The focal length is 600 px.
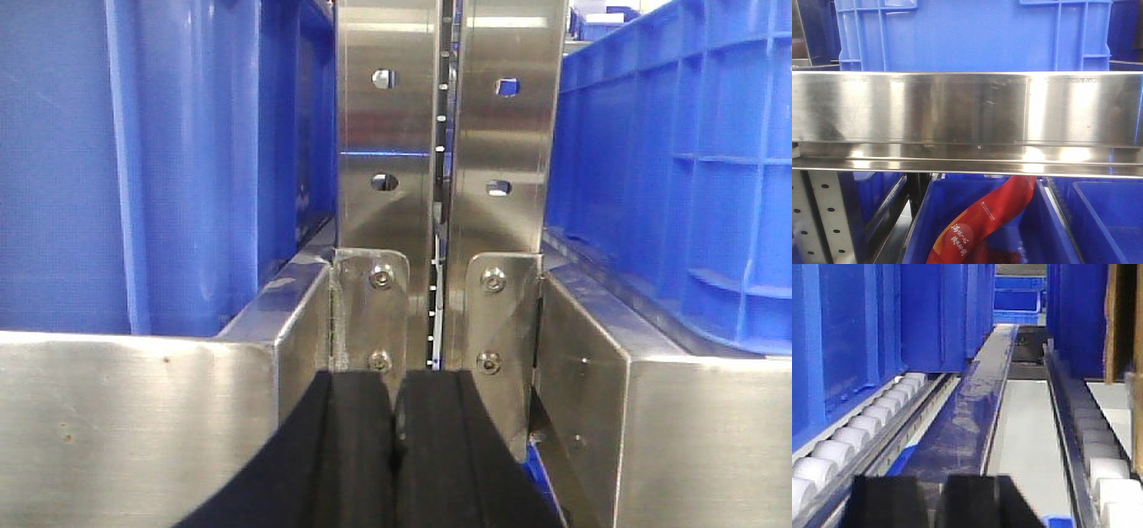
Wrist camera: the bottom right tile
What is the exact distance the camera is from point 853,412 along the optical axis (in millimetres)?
468

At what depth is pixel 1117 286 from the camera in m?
0.373

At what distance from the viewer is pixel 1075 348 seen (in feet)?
2.126

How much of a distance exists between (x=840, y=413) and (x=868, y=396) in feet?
0.311

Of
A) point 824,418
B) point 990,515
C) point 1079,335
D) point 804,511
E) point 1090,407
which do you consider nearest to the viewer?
point 990,515

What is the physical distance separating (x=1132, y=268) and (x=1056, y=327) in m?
0.321

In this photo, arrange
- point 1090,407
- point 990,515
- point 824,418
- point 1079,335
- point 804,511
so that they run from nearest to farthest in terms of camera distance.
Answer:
1. point 990,515
2. point 804,511
3. point 824,418
4. point 1090,407
5. point 1079,335

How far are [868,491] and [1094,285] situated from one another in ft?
1.921

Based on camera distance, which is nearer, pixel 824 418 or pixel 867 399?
pixel 824 418

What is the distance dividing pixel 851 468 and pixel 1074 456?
14.1 cm

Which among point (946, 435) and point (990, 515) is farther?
point (946, 435)

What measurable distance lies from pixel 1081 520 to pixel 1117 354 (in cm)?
11.6

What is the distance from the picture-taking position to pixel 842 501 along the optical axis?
335mm

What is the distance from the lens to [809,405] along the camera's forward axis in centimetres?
36.8

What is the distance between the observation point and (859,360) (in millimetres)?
498

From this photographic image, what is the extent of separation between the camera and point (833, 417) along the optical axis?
1.304 ft

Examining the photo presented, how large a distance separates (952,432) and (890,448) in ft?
0.167

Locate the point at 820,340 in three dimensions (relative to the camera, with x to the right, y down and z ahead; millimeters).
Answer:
(-90, -34, 366)

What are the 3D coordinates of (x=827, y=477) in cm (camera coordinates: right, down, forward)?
(-7.8, 4.6, 33.9)

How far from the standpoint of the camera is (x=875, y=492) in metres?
0.105

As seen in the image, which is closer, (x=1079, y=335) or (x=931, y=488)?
(x=931, y=488)

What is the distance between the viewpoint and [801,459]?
345mm

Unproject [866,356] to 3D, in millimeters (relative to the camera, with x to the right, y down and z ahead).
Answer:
(-88, -34, 518)
